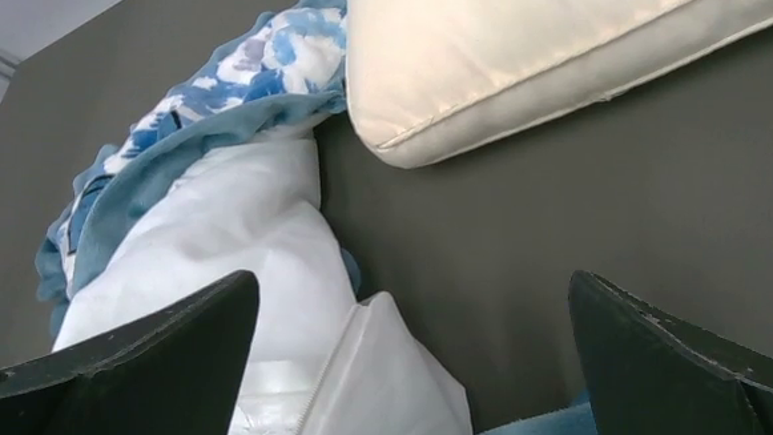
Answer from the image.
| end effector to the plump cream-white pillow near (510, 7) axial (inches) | 5.5 |
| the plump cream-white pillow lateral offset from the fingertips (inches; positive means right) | 1.7 |
